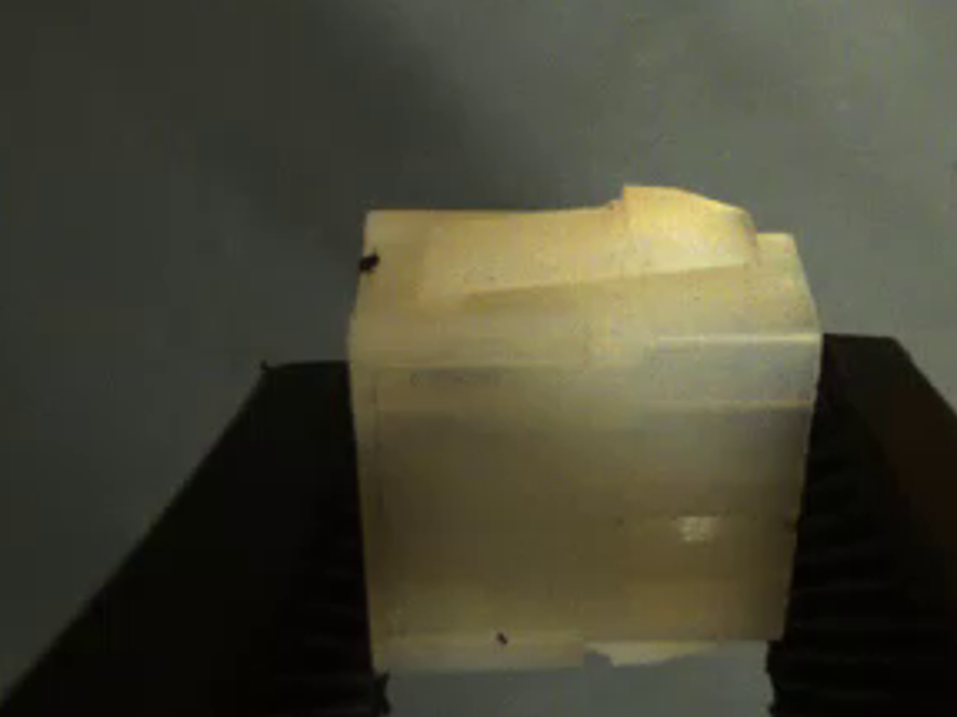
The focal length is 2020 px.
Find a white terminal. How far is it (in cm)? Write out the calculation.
Pixel: (578, 458)
Opposite edges: (360, 440), (812, 415)
Apparent span = √((812 − 360)² + (440 − 415)²) = 453 px
Real span ≈ 2.7 cm
Depth = focal length × real span / apparent span = 2020 × 2.7 / 453 = 12.0 cm
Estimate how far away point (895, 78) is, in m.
0.26
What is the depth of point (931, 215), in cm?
26.9
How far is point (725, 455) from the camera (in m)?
0.12
